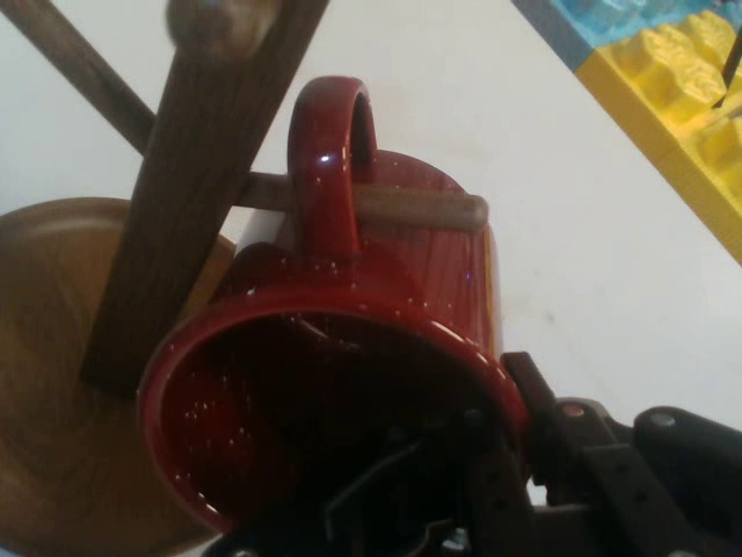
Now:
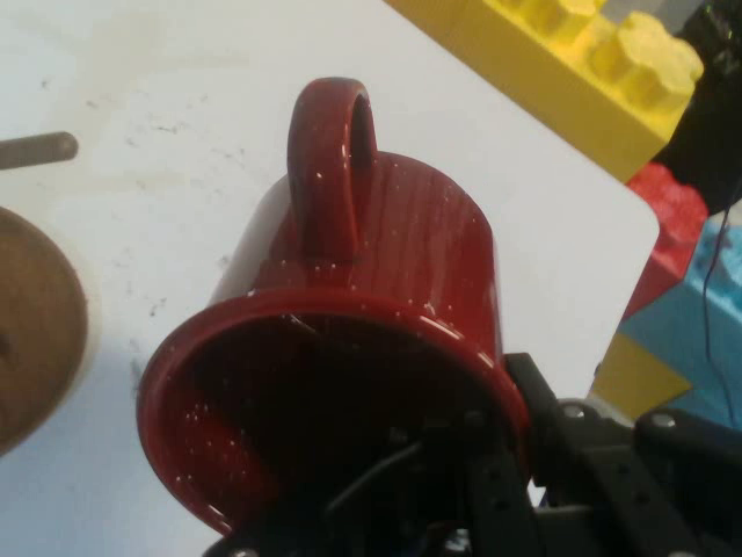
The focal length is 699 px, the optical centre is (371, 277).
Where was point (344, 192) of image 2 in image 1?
moved
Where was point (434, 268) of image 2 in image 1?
moved
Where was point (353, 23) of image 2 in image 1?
[592, 152]
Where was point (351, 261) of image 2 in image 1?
moved
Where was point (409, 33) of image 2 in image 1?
[646, 177]
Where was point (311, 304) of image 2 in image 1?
moved
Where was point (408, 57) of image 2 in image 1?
[643, 202]
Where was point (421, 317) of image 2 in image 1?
moved
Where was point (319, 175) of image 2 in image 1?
moved
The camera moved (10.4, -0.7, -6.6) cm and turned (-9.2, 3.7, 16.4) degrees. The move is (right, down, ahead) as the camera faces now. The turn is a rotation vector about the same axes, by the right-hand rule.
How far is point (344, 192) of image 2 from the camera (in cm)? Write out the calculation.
Match in image 1: it moved, so can't triangulate
Estimated depth ≈ 13.9 cm
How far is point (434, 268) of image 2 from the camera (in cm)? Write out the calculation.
Match in image 1: it moved, so can't triangulate
Estimated depth ≈ 15.1 cm
